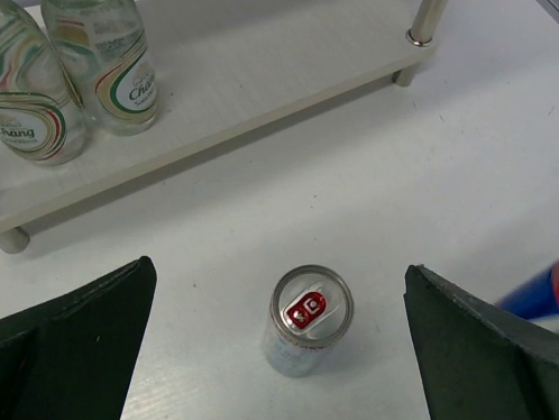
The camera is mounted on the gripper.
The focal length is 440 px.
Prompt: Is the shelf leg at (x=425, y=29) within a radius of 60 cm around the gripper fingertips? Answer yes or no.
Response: yes

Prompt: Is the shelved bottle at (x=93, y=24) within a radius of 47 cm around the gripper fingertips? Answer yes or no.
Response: yes

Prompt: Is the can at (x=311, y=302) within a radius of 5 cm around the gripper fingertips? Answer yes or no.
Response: no

